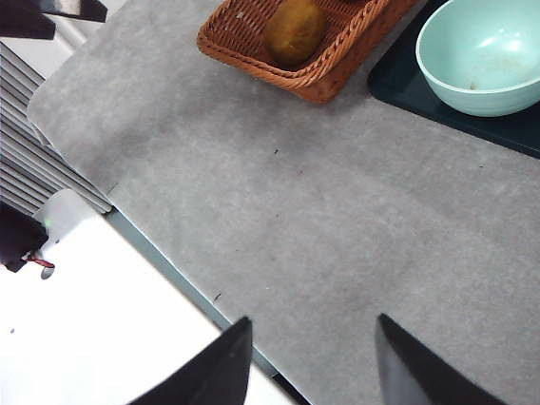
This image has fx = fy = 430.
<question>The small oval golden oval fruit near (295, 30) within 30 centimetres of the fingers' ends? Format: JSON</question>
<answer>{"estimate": false}</answer>
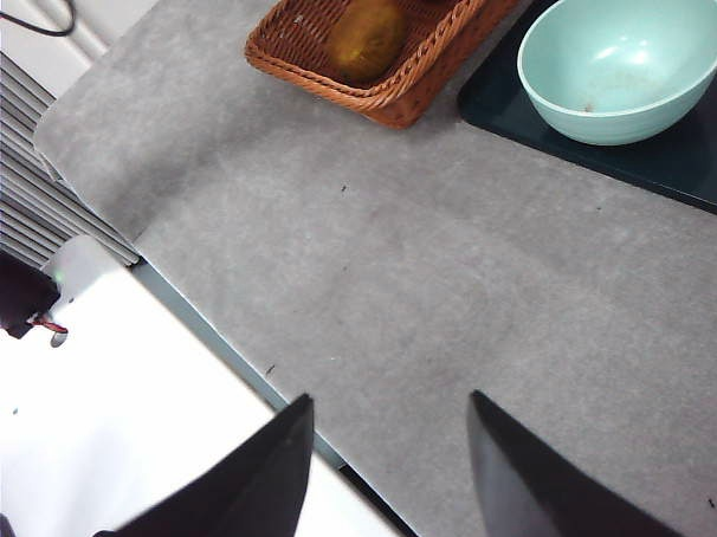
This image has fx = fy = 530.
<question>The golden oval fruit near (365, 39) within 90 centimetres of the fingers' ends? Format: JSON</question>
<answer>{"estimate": true}</answer>
